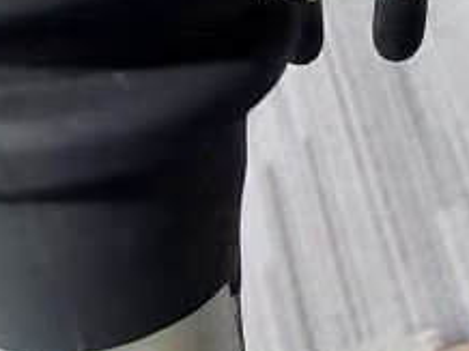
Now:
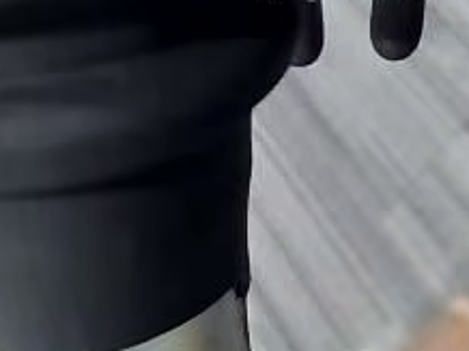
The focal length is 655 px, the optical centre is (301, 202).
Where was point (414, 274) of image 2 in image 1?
[451, 281]
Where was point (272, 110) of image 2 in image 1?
[361, 66]
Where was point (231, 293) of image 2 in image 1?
on the gripper
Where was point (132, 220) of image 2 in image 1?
on the gripper
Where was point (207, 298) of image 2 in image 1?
on the gripper
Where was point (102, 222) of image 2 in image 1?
on the gripper
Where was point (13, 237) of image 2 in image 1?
on the gripper
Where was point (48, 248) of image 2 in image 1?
on the gripper
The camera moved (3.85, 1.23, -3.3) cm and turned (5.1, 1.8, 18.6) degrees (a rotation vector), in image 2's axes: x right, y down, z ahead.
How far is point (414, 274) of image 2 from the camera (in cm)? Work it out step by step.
Same point in image 1: (451, 281)
Lens distortion: small
Without the rotation = (451, 281) rotated by (-5.1, -1.8, -18.6) degrees = (458, 290)
Disparity in x = 458 - 414 = 44 px
Pixels from centre = 458 - 301 = 157 px
Depth = (focal length * move right - pixels from centre * move ahead) / disparity = (655 * 3.85 - 157 * (-3.3)) / 44 = (2521.75 - (-518.1)) / 44 = 3039.85 / 44 = 69.1 cm
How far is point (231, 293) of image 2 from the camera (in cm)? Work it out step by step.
Same point in image 1: it moves with the camera, so can't triangulate
Depth by eye: about 7.6 cm
